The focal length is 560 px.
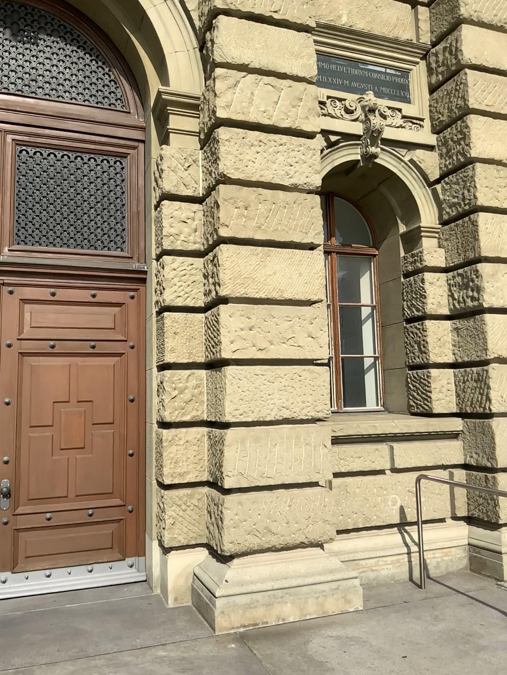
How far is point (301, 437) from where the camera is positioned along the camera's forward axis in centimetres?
463

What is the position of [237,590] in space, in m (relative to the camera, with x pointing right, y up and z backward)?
(-0.11, -1.91, -4.12)

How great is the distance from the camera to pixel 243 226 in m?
4.75

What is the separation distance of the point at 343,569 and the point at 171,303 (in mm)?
2629

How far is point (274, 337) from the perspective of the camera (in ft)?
15.3

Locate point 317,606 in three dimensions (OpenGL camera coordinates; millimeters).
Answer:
(498, -2136, -4344)

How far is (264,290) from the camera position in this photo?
4695 mm

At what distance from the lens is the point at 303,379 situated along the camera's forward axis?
469 centimetres

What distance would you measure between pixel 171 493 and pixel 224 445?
26.0 inches

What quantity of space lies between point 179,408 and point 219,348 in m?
0.71

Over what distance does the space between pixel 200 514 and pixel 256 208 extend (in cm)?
262

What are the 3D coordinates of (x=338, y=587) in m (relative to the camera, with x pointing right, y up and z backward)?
(0.68, -2.04, -4.44)

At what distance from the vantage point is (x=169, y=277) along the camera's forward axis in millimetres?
4961

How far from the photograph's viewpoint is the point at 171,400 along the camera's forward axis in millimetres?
4871

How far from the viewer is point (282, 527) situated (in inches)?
177

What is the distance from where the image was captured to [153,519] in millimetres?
4758
